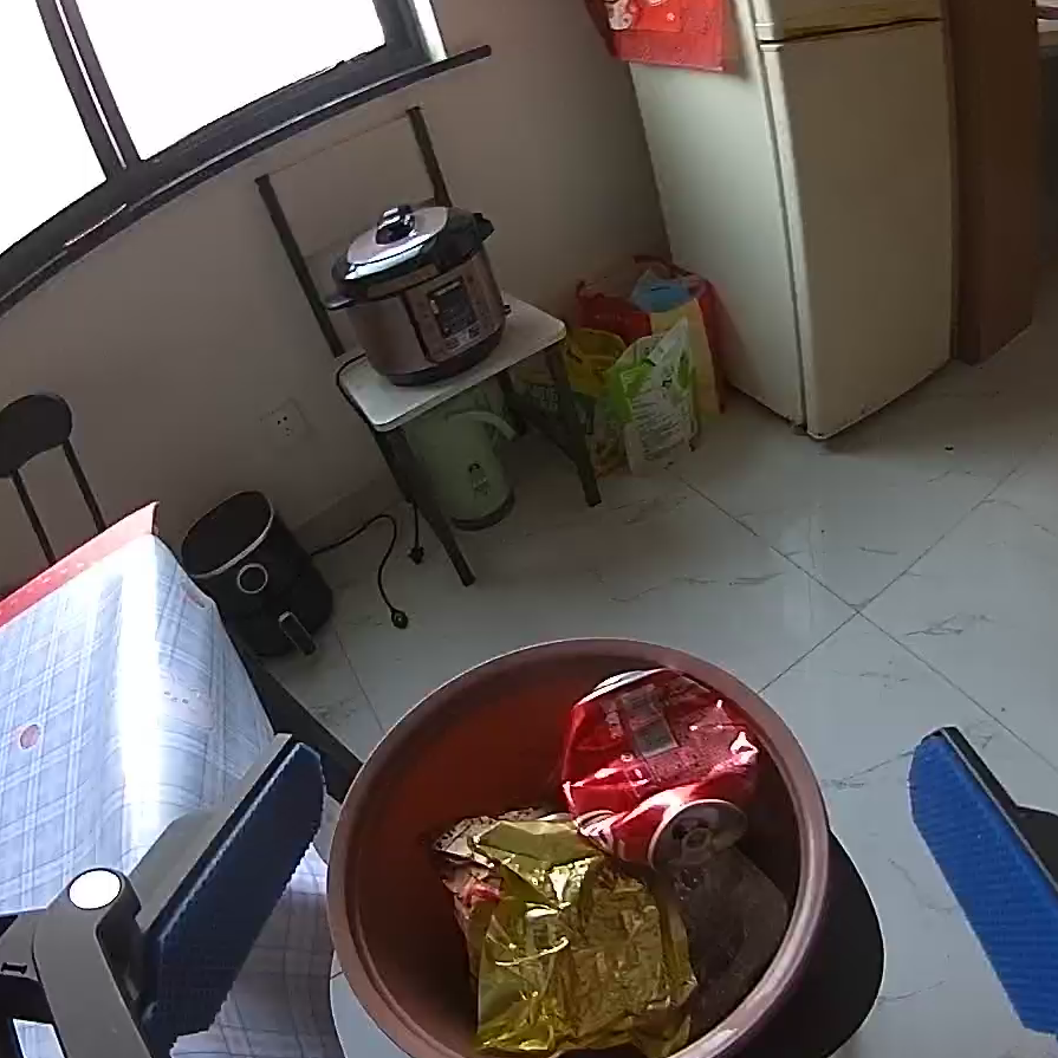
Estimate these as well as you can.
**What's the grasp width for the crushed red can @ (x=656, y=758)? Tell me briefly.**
0.094 m or so.

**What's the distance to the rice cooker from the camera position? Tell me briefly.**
About 1.111 m.

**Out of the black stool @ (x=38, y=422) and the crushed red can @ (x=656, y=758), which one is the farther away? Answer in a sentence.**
The black stool is further away.

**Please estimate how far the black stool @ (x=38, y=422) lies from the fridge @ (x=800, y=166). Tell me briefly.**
Roughly 1.407 m.

